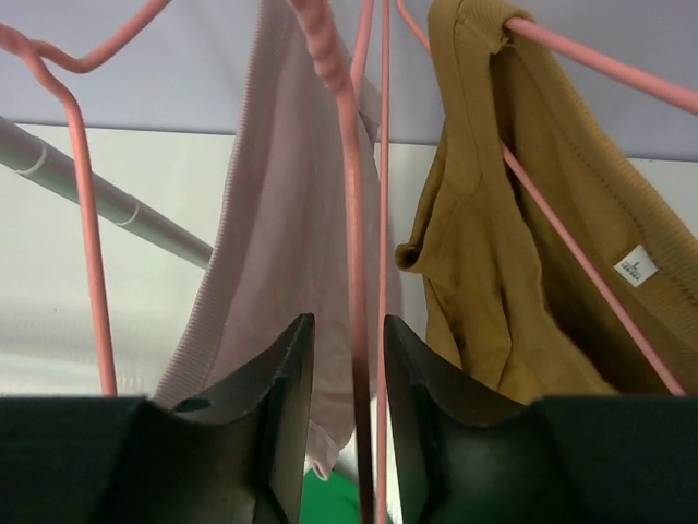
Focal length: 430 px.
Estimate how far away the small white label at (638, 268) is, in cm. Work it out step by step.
True span ~ 1.1 cm
Endpoints: (627, 255), (647, 279)
Apparent span = sqrt((647 - 627)**2 + (279 - 255)**2) = 31 px
Distance = focal length * true span / apparent span = 430 * 1.1 / 31 = 15.3 cm
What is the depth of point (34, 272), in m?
0.603
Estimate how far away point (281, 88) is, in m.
0.224
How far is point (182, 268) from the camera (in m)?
0.565
